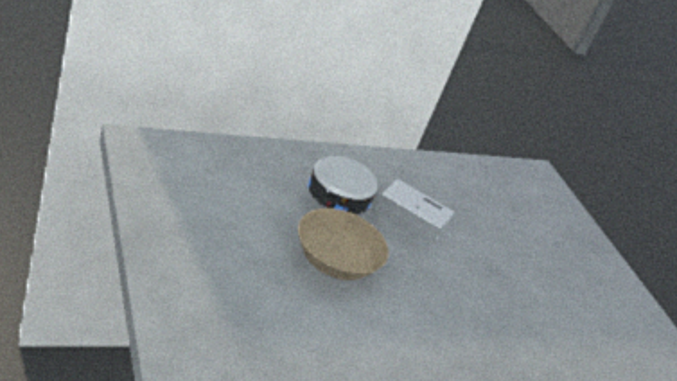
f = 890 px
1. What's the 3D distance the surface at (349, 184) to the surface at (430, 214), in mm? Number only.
110
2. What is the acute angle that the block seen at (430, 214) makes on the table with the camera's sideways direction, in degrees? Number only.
28
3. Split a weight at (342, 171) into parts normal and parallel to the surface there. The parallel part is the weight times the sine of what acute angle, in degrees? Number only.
0
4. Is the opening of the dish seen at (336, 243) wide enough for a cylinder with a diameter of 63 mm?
Yep
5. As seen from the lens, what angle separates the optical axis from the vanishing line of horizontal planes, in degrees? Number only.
34
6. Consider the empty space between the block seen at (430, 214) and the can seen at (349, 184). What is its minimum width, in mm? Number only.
7
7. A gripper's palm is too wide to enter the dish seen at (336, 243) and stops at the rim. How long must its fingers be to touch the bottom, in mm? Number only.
18
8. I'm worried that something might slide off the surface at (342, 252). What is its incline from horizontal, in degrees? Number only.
0
